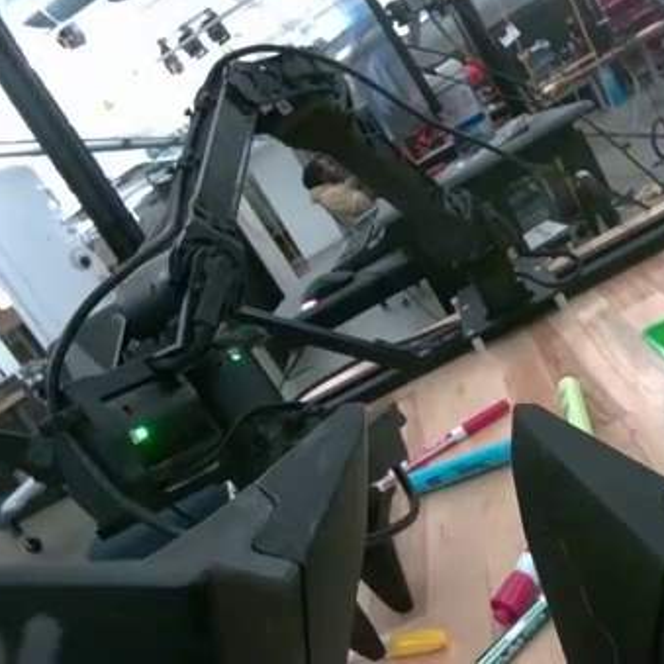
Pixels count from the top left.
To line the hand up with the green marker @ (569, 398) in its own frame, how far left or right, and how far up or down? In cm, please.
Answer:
Right 13.7 centimetres; down 17.9 centimetres
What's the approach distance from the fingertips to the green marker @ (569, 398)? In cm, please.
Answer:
34.9 centimetres
